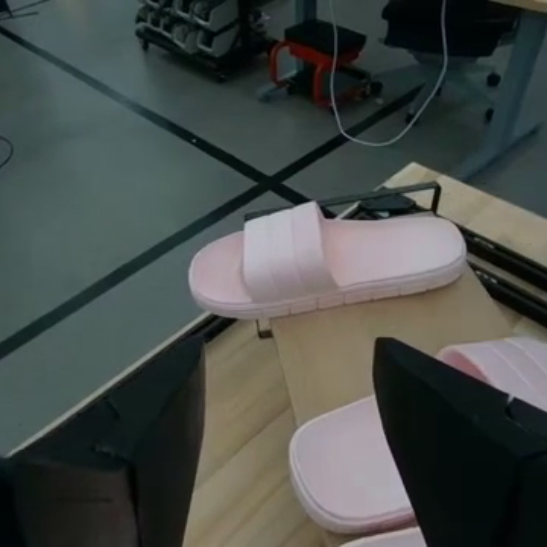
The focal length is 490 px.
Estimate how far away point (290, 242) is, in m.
0.418
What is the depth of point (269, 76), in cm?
300.5
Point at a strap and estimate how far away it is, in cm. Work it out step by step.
Pixel: (284, 260)
Edge pixels: (243, 263), (322, 246)
Size in pixels = √((322 - 243)² + (263 - 246)²) = 81 px
Physical size ≈ 6.8 cm
Distance = focal length · physical size / size in pixels = 490 · 6.8 / 81 = 41.1 cm
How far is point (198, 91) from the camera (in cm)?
294.9
